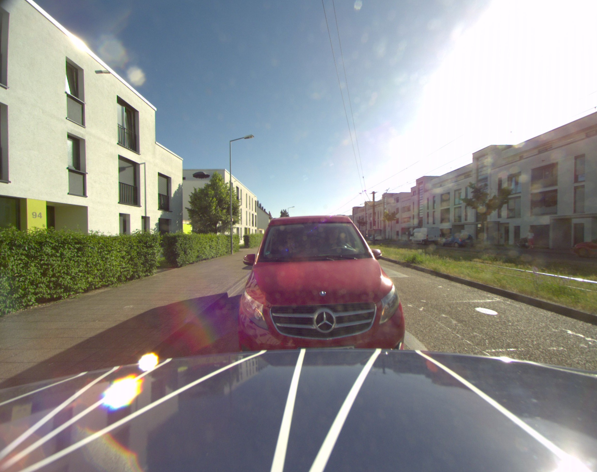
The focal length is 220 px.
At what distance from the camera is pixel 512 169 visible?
85.8 ft

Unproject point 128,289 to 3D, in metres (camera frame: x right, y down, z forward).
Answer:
(-4.86, 1.55, 6.49)

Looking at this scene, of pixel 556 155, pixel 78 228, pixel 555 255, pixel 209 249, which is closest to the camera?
pixel 78 228

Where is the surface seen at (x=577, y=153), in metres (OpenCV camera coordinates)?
(25.62, -7.58, 19.98)

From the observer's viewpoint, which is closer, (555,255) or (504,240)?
(555,255)

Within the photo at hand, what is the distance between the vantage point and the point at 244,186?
3511 centimetres

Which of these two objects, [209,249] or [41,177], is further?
[209,249]

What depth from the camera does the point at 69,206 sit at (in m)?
8.76

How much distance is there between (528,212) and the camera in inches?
952

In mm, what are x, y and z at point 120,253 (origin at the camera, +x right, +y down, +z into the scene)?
(-5094, 512, 6520)

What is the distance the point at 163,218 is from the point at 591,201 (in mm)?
34525

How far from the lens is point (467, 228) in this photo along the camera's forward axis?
33298mm

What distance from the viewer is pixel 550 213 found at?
22209 mm

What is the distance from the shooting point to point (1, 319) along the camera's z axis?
13.9 ft

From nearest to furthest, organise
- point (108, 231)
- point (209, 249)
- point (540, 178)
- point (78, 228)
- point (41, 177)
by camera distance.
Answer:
1. point (41, 177)
2. point (78, 228)
3. point (108, 231)
4. point (209, 249)
5. point (540, 178)

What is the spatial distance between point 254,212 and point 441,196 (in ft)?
112

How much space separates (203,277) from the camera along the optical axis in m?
8.35

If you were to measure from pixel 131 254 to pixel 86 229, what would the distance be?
4.50 m

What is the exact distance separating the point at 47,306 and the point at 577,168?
35.4 metres

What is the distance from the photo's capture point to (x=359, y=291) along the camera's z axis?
2.39m

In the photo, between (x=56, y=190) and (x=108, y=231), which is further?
(x=108, y=231)

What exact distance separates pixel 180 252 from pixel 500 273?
13.5m

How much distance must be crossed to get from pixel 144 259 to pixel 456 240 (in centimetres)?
2892
